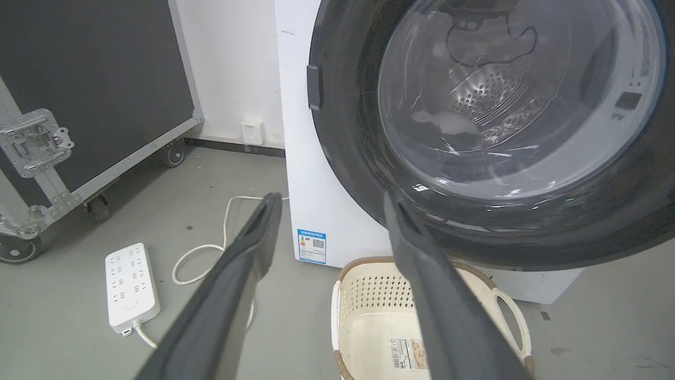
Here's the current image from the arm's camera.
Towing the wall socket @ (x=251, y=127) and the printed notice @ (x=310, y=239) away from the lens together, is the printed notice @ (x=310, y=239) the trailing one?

Yes.

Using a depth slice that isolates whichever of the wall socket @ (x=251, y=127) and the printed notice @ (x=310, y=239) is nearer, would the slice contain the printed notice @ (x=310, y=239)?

Yes.

